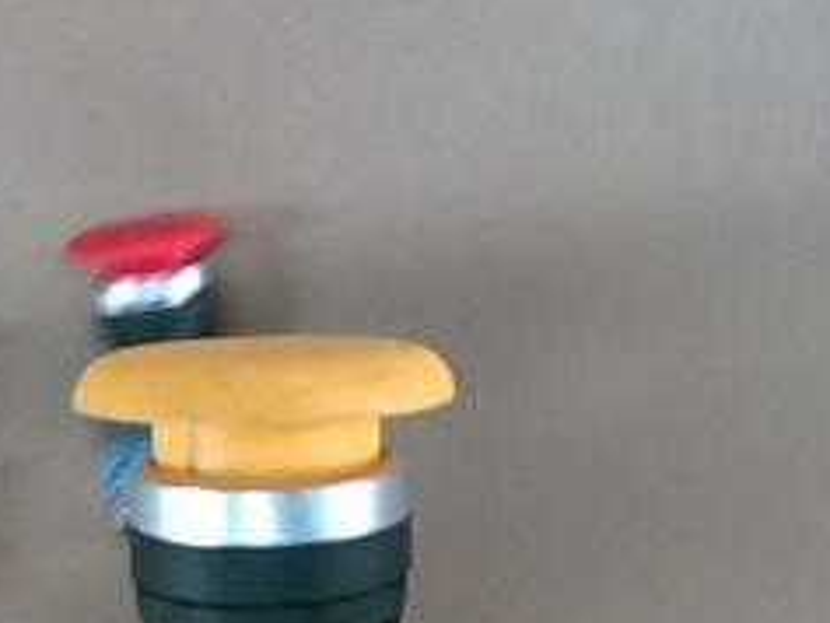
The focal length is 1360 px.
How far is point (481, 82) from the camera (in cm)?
33.4
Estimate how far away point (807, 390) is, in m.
0.340
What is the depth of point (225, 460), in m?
0.141
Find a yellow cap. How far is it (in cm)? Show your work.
Pixel: (239, 407)
Endpoints: (82, 411), (422, 411)
Size in pixels = 422 - 82 = 340 px
Actual size: about 3.7 cm
Distance = focal length * actual size / size in pixels = 1360 * 3.7 / 340 = 14.8 cm
